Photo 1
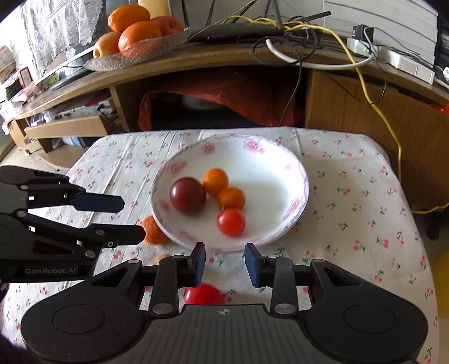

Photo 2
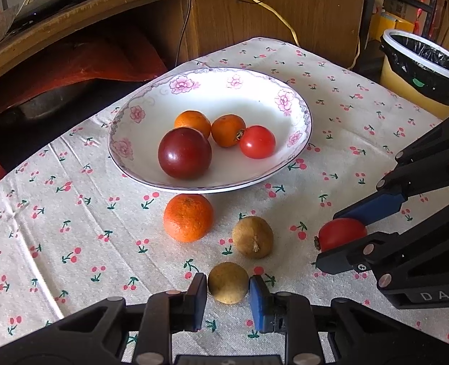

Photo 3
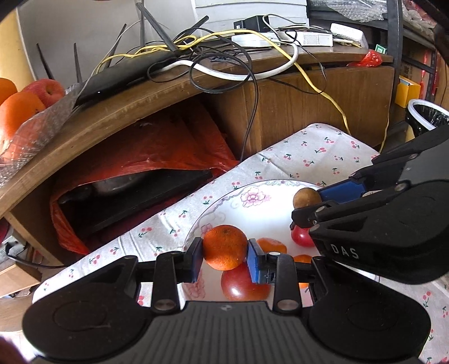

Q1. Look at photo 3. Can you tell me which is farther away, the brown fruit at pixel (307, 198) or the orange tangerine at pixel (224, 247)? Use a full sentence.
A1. Of the two, the brown fruit at pixel (307, 198) and the orange tangerine at pixel (224, 247), the farther is the brown fruit.

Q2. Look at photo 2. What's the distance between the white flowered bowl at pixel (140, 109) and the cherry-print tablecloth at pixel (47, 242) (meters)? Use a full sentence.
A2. The direct distance between the white flowered bowl at pixel (140, 109) and the cherry-print tablecloth at pixel (47, 242) works out to 0.157 m.

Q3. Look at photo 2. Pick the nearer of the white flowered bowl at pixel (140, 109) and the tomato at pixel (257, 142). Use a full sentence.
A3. The nearer to the camera, of the white flowered bowl at pixel (140, 109) and the tomato at pixel (257, 142), is the tomato.

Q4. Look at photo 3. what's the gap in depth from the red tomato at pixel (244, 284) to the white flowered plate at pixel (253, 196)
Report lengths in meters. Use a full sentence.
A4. From the camera, the white flowered plate at pixel (253, 196) is more distant than the red tomato at pixel (244, 284) by 0.087 m.

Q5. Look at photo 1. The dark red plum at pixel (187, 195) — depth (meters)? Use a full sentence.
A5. The camera sees the dark red plum at pixel (187, 195) at a depth of 0.215 m.

